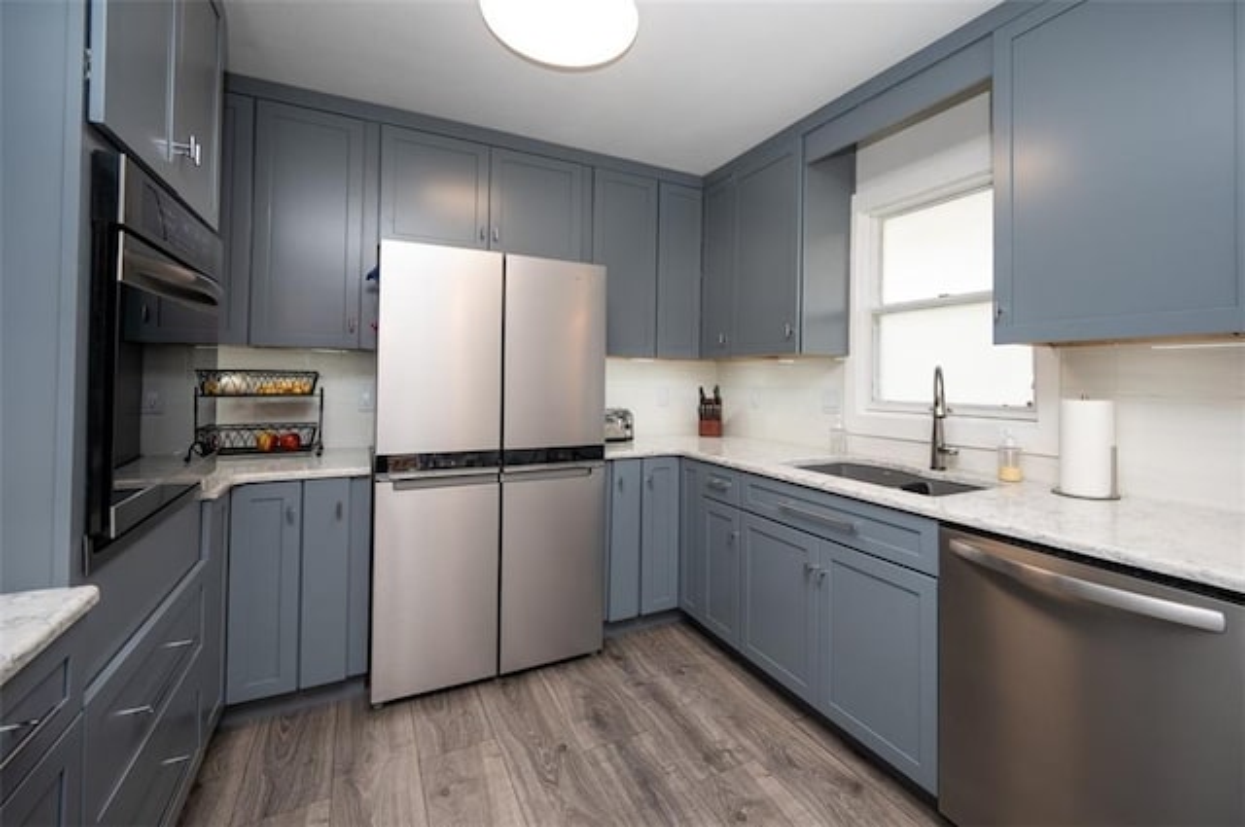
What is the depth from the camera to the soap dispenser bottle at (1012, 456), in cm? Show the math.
Edges: (1009, 431), (1009, 482)
True span parallel to the image plane ≈ 18.3 cm
Apparent span = 482 - 431 = 51 px
Focal length ≈ 540 px
Depth = focal length * true span / apparent span = 540 * 18.3 / 51 = 193.8 cm
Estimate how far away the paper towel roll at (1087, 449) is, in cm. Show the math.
Edges: (1087, 398), (1087, 499)
True span parallel to the image plane ≈ 29.6 cm
Apparent span = 499 - 398 = 101 px
Depth = focal length * true span / apparent span = 540 * 29.6 / 101 = 158.3 cm
